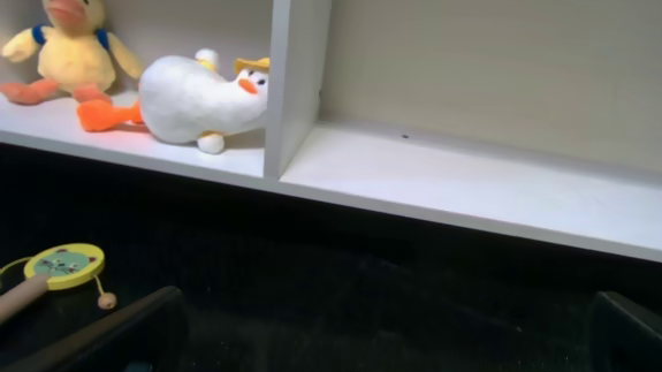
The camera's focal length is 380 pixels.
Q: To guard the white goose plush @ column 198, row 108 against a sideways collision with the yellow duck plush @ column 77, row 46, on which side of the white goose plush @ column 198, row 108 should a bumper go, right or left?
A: left
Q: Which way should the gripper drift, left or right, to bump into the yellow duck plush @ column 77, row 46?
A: left
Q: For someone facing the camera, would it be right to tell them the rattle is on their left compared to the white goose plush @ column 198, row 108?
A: no
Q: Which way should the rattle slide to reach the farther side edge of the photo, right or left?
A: right
